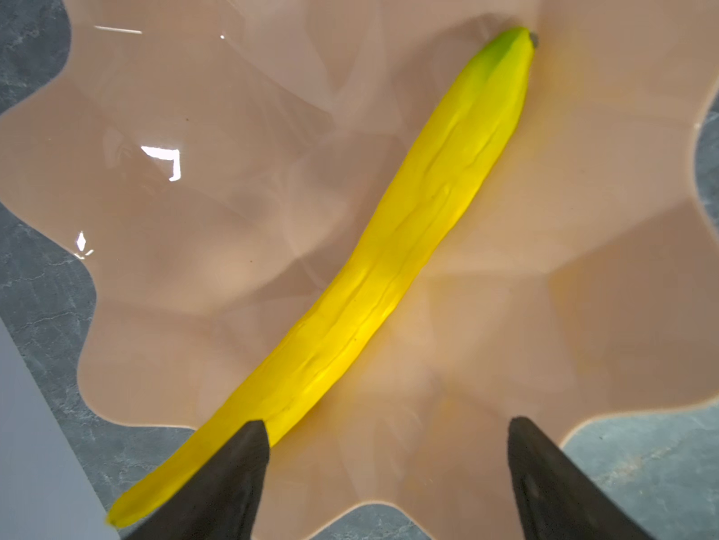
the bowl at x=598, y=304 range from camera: 10.3 centimetres
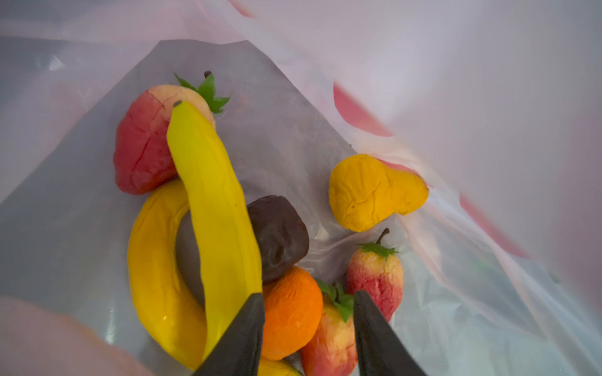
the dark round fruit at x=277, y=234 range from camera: 14.2 centimetres
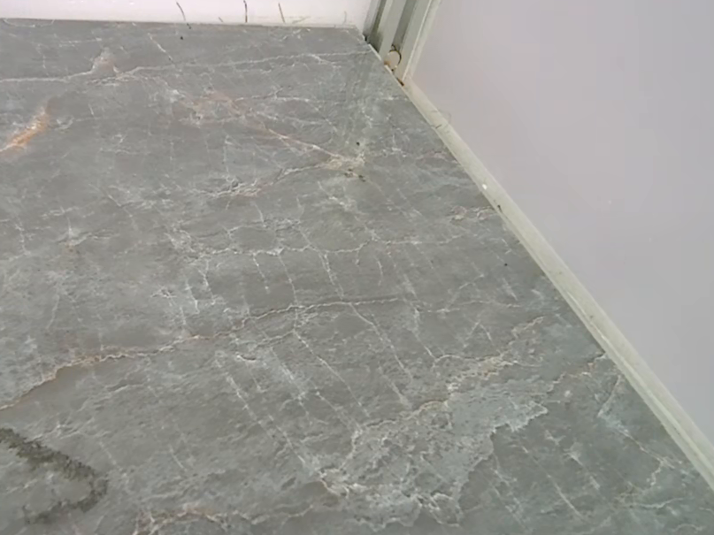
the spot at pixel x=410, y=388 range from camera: 23.1 centimetres
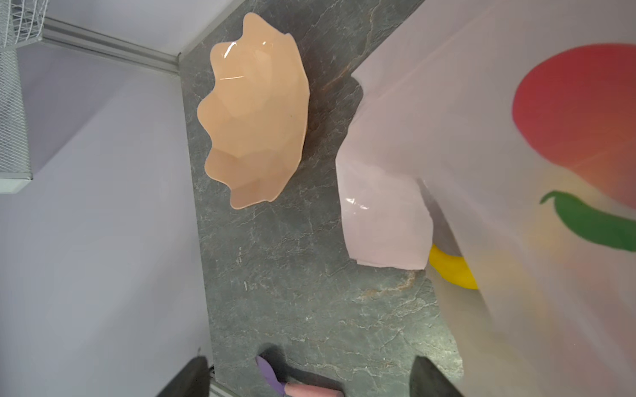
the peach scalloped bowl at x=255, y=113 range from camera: 48.9 centimetres
